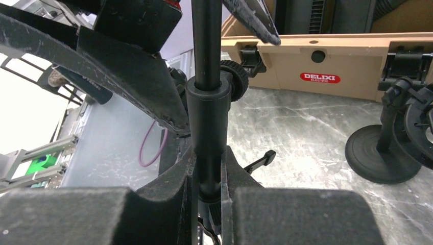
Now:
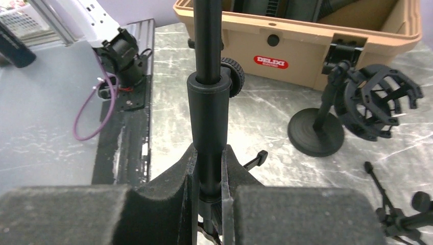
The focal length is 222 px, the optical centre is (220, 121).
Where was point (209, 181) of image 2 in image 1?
moved
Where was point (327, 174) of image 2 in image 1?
[400, 206]
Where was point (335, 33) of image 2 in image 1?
[392, 42]
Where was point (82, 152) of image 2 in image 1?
[146, 178]
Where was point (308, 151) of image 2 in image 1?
[371, 177]
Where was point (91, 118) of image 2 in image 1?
[153, 145]
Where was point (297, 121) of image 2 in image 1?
[357, 141]
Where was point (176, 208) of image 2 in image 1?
on the gripper
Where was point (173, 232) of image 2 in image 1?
on the gripper
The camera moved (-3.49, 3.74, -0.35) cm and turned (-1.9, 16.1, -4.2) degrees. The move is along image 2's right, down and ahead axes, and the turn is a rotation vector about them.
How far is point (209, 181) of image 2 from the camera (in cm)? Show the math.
In image 1: it moved, so can't triangulate
Depth ≈ 12.9 cm
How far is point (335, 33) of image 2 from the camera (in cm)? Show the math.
In image 1: (392, 42)
Lens distortion: small
Without the rotation = (392, 42) rotated by (1.9, -16.1, 4.2) degrees = (314, 55)
Disparity in y = 55 − 33 = 22 px
Pixels from centre = 55 − 121 = -66 px
Depth = (focal length × move down − pixels from centre × move ahead) ÷ disparity = (222 × 3.74 − (-66) × (-0.35)) ÷ 22 = (830.28 − 23.1) ÷ 22 = 807.18 ÷ 22 = 36.7 cm
